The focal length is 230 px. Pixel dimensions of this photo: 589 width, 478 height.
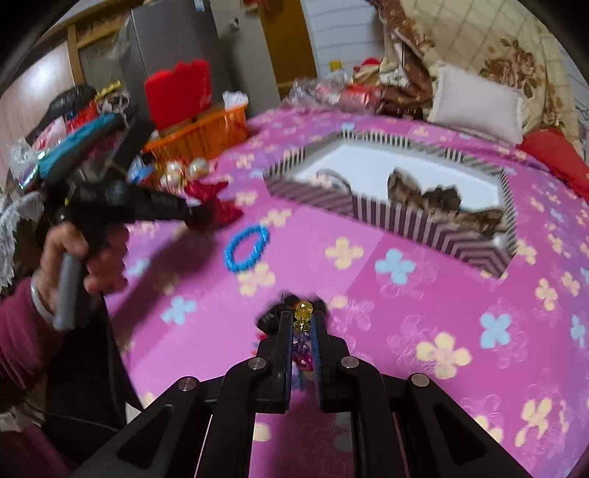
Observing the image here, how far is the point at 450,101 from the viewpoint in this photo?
566mm

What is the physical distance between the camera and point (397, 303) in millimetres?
173

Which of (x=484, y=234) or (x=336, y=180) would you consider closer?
(x=484, y=234)

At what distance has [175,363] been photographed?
0.169m

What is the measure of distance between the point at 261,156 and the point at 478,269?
45.8 centimetres

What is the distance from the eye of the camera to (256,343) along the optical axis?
173 millimetres

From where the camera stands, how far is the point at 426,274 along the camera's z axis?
186 millimetres

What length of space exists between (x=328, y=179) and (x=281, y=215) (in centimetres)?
10.5

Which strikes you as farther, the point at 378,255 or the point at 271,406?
the point at 378,255

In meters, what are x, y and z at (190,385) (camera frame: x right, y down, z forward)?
(-0.037, 0.043, 0.065)

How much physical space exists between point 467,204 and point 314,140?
0.388 metres

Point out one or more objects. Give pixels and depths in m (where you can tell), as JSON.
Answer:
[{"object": "bead string", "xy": [303, 313]}, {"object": "black scrunchie", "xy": [271, 318], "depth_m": 0.161}]

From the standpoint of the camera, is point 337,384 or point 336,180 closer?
point 337,384

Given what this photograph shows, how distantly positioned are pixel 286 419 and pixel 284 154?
1.496 ft

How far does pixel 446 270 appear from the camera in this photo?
18.3cm

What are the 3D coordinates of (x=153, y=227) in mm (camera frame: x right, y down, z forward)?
(-261, -61, 354)

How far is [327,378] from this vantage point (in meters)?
0.074

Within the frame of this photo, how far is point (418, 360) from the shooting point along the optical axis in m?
0.137
